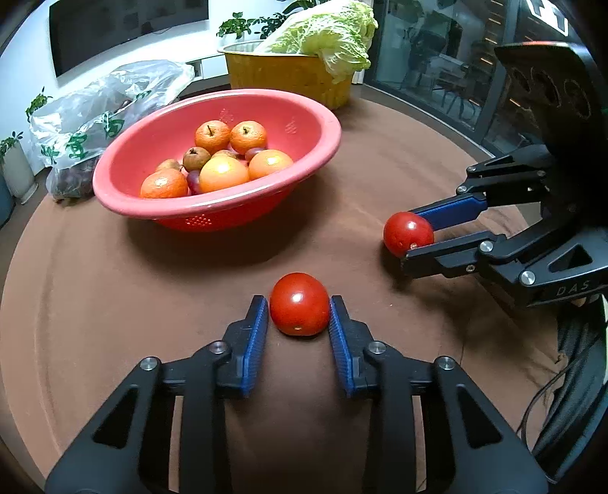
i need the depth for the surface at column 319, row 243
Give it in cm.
16.0

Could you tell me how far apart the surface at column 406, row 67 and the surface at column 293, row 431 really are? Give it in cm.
299.8

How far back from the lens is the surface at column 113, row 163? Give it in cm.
13.5

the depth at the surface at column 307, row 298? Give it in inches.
4.2

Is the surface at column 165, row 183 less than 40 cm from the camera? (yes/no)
yes

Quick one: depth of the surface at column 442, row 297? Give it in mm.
136

